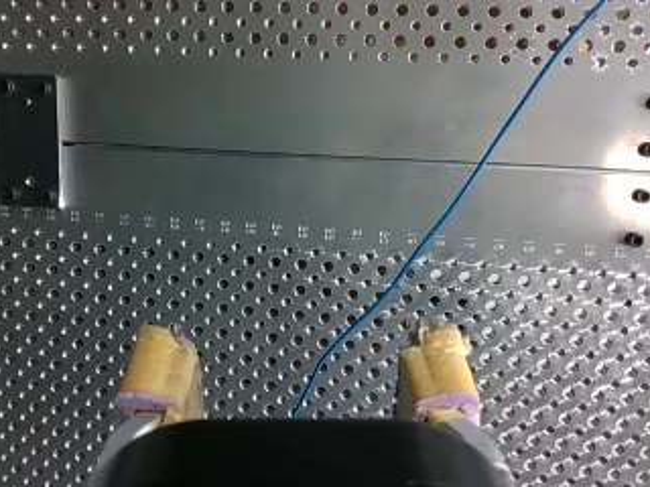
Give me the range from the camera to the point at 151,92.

445 mm

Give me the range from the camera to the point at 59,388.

496 mm

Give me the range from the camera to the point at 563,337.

445 mm

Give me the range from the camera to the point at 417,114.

429 mm

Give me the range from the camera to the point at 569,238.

433 mm

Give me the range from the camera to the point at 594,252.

433 mm

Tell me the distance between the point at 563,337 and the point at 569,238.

72 mm

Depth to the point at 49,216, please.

470 mm

